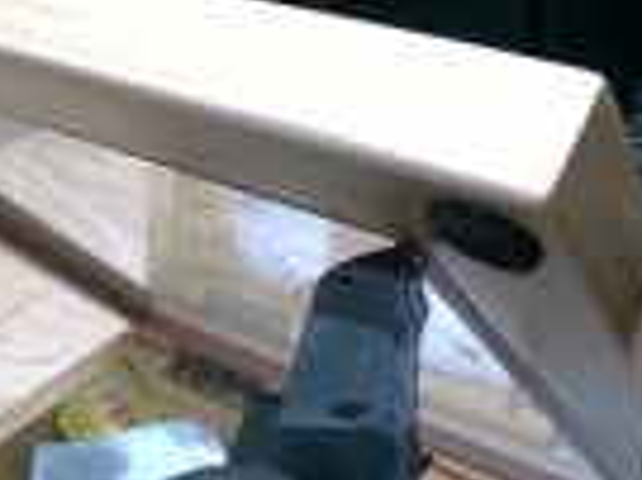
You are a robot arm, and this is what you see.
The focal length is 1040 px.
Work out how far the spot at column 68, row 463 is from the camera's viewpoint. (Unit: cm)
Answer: 33.8 centimeters
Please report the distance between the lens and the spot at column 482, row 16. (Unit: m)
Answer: 1.955 meters
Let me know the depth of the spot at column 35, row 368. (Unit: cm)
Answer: 48.7 centimeters
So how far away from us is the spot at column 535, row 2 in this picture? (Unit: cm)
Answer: 195.4 centimeters
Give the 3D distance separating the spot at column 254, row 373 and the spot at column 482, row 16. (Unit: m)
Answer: 1.709 meters
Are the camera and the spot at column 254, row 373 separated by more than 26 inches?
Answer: No
